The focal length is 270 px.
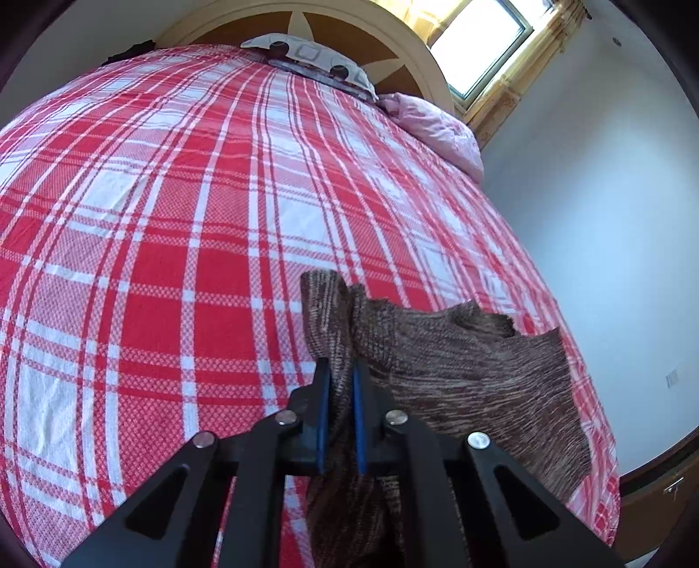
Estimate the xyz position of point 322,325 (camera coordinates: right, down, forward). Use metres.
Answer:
(-0.009, 0.013, 0.129)

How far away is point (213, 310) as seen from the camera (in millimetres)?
137

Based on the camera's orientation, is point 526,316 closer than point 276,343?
No

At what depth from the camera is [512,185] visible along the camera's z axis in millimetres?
1701

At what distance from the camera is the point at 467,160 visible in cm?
106.6

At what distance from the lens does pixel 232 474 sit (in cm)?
6.1

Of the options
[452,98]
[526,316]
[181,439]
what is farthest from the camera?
[452,98]

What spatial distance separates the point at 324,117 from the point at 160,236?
0.490 meters

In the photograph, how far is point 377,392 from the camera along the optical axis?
0.091 m

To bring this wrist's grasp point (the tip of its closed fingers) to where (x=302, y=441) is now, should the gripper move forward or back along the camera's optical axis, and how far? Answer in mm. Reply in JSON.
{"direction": "back", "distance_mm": 59}

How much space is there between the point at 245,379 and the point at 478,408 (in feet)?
0.533

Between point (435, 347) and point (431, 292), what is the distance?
0.082 m

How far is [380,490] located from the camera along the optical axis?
0.306 ft

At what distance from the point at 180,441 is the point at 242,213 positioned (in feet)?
0.526

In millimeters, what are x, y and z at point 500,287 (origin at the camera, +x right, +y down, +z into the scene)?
(266, -18, 389)

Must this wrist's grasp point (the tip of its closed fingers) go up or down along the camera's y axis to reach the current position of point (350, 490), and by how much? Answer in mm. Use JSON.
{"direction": "down", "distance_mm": 45}

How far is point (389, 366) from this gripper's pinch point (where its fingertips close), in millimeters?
29

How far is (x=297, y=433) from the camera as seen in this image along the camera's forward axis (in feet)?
0.243

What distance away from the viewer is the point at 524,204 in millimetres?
1621

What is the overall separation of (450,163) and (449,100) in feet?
2.053

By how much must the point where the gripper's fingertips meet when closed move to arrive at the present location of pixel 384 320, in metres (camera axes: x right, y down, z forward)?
(0.025, -0.022, 0.025)

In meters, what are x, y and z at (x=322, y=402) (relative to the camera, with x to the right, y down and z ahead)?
(-0.006, 0.036, 0.086)

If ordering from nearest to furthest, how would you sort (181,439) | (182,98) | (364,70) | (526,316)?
(181,439) → (182,98) → (526,316) → (364,70)

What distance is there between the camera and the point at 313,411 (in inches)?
3.24

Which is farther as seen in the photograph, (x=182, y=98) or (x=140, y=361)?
(x=182, y=98)

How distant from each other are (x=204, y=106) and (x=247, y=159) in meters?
0.191

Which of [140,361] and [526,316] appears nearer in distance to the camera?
[140,361]
